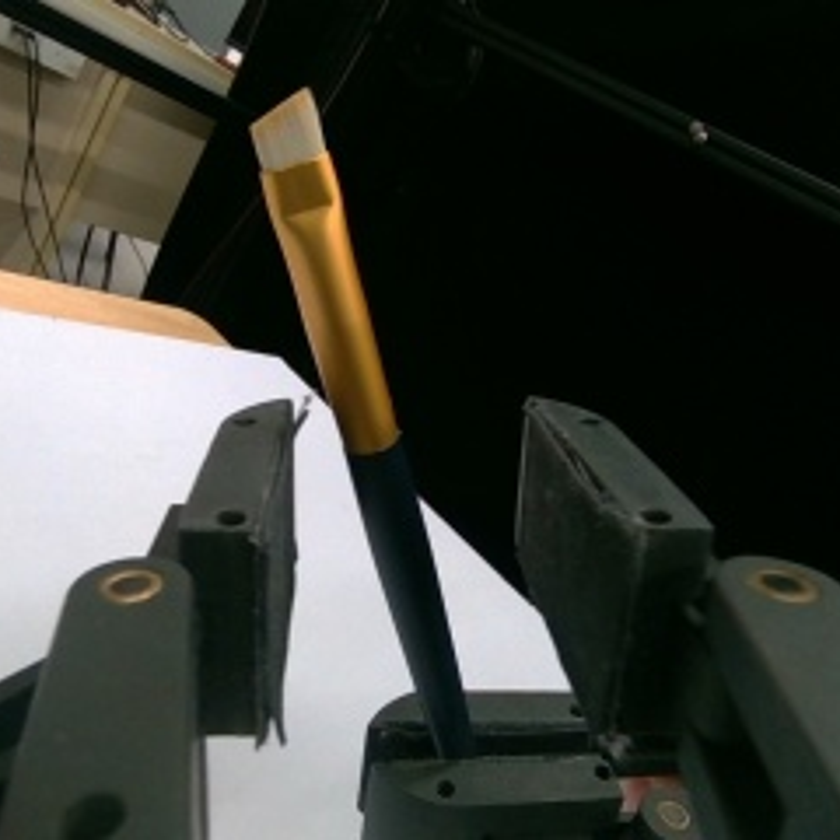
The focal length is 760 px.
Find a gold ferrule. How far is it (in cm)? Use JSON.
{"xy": [302, 197], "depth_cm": 8.3}
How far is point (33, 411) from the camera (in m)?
0.357
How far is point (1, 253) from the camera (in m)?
1.637
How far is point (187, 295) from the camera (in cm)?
151.7
